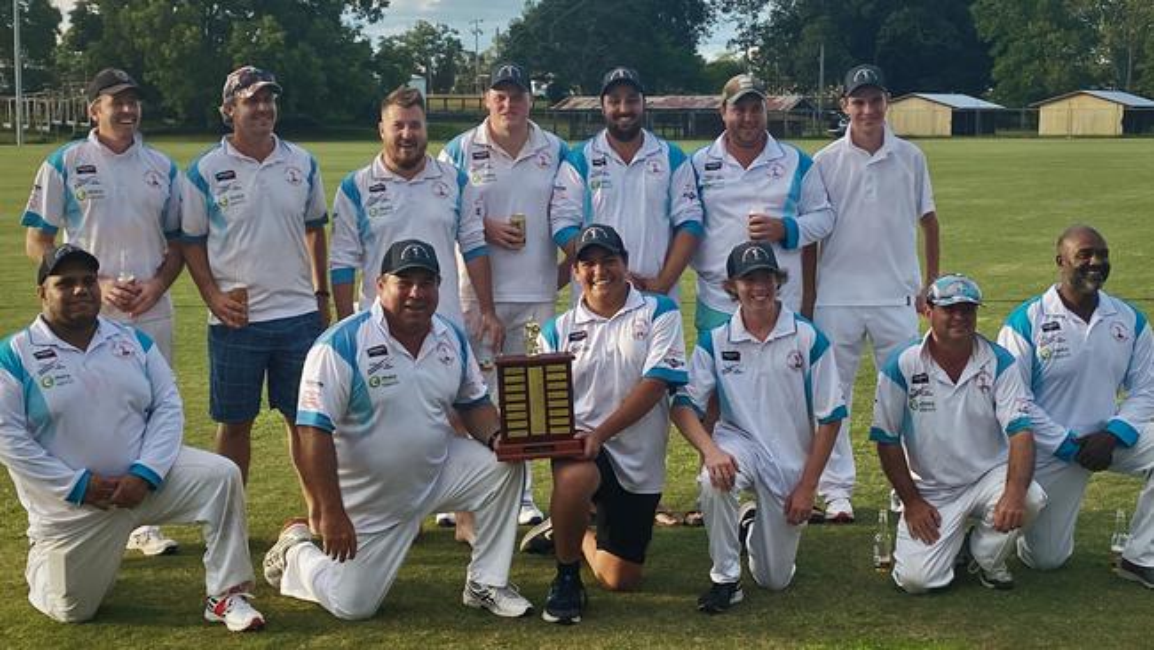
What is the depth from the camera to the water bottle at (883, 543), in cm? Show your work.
Opposite edges: (882, 508), (882, 570)
Physical size across the view ≈ 28.8 cm
Size in pixels = 570 - 508 = 62 px
Focal length ≈ 1290 px
Depth = focal length · physical size / size in pixels = 1290 · 28.8 / 62 = 599.2 cm
